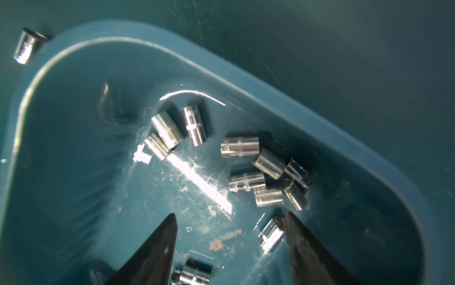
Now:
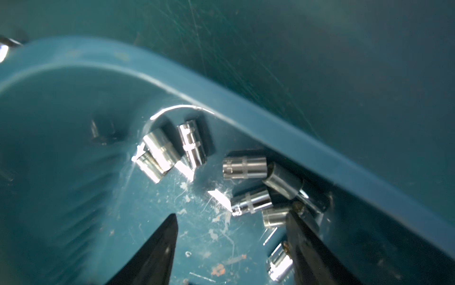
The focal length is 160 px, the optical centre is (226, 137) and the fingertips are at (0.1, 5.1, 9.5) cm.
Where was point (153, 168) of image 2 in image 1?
[159, 147]
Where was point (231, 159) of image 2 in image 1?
[228, 139]
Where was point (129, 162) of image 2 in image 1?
[138, 142]
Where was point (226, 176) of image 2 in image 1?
[224, 154]
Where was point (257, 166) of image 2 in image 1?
[251, 145]
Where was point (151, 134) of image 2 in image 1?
[158, 115]
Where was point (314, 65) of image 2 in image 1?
[302, 58]
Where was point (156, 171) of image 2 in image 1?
[161, 150]
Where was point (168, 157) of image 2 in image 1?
[172, 136]
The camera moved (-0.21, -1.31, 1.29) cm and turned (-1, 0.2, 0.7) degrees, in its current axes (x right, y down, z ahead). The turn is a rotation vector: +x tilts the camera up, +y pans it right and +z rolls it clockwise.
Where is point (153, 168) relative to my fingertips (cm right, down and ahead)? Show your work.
Match in image 1: (159, 147)
Lens distortion: small
Without the rotation = (159, 147) rotated by (1, -0.2, -0.7) degrees = (159, 145)
Parallax in y = 145 − 168 = -23 px
Pixels from centre = 145 − 137 = 8 px
Depth = (focal length × move down − pixels from centre × move ahead) / parallax = (160 × (-1.31) − 8 × 1.29) / (-23) = (-209.6 − 10.32) / (-23) = -219.92 / (-23) = 9.6 cm
Right of the camera ≈ -4.4 cm
Down from the camera ≈ 1.7 cm
Offset = (right, down, depth) − fingertips = (-4.4, 1.7, 9.6) − (0.1, 5.1, 9.5) = (-4.5, -3.4, 0.1) cm
Between the fingers? no
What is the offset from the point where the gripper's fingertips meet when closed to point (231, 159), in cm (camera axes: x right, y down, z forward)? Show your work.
Match in image 1: (228, 139)
Lens distortion: small, but non-square pixels can throw off triangulation
Depth ≈ 9.5 cm
Right of the camera = (x − centre x) × depth / focal length = (231 − 226) × 9.5 / 160 = 0.3 cm
Down from the camera = (y − centre y) × depth / focal length = (159 − 137) × 9.5 / 160 = 1.3 cm
Offset = (right, down, depth) − fingertips = (0.3, 1.3, 9.5) − (0.1, 5.1, 9.5) = (0.2, -3.8, 0.0) cm
Between the fingers? no
